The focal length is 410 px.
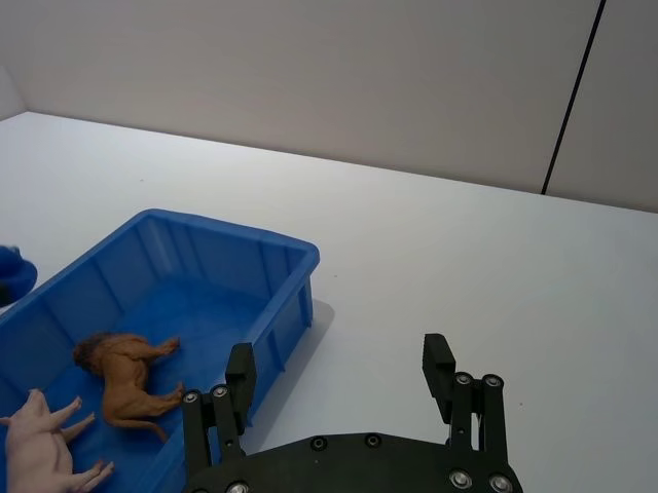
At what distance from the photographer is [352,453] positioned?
111 millimetres

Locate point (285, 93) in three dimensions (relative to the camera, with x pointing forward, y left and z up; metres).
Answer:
(0.548, 0.056, 0.208)

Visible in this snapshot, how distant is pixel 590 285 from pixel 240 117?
1.617ft

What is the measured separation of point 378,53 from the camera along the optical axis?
468 mm

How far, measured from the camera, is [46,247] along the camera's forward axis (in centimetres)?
45.4

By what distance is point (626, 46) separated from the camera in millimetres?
365

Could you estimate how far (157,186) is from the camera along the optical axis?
54.3cm

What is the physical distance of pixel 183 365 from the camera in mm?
317

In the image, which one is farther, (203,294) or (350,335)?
(203,294)

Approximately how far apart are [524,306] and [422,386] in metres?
0.122

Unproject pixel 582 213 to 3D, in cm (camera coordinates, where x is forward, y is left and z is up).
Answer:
(43.7, -27.8, 3.7)

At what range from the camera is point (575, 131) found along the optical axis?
424mm

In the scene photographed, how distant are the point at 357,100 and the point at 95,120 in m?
0.524

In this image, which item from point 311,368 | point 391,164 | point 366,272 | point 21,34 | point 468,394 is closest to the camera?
point 468,394

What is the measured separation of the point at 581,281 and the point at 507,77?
223mm

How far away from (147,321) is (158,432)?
111mm

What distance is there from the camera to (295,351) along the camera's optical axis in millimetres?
323

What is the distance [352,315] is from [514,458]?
0.155 meters

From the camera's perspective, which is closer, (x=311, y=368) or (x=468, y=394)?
(x=468, y=394)

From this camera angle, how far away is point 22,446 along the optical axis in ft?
0.765

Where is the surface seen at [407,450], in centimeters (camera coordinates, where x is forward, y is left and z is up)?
(11.2, -2.2, -5.7)

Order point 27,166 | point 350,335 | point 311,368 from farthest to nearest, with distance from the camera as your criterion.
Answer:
point 27,166, point 350,335, point 311,368

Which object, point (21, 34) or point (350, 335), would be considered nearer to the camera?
point (350, 335)
